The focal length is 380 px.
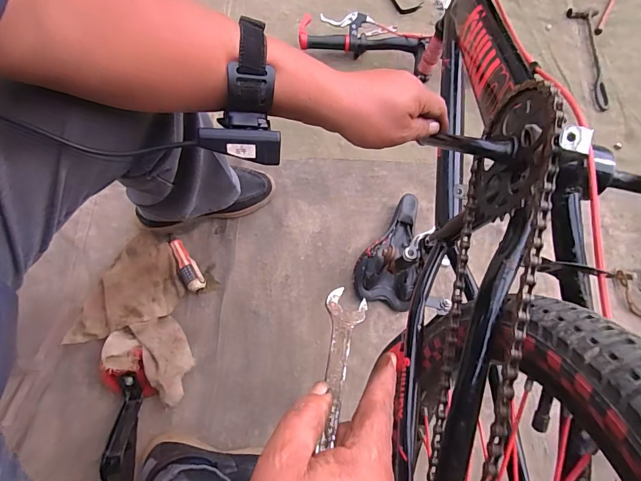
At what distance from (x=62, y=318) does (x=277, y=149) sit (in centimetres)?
61.3

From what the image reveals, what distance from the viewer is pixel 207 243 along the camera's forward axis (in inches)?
30.31

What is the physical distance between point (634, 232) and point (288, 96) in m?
0.858

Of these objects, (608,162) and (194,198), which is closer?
(608,162)

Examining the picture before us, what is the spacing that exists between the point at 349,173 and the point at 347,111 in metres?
0.508

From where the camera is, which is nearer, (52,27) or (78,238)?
(52,27)

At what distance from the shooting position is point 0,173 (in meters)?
0.309

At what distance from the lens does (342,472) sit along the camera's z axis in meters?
0.207

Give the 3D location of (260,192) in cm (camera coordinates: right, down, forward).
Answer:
(-12.1, -9.8, 76.2)

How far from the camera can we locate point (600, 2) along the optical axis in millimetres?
926

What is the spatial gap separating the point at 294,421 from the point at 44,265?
28.47 inches

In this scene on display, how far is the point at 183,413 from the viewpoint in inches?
26.66

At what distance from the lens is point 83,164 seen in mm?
343

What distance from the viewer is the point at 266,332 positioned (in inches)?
28.84

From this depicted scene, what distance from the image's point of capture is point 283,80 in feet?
0.964

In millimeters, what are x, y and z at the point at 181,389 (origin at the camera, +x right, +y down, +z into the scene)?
(-236, 251, 658)

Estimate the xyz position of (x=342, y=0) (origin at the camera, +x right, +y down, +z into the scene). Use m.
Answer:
(0.054, -0.597, 0.920)

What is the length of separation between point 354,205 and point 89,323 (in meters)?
0.545

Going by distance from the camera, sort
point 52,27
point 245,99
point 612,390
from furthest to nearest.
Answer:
point 245,99, point 52,27, point 612,390

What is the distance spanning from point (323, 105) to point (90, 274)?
0.646 metres

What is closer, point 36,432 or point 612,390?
point 612,390

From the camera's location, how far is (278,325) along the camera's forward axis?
2.419ft

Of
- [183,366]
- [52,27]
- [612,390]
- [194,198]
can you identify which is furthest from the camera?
[183,366]
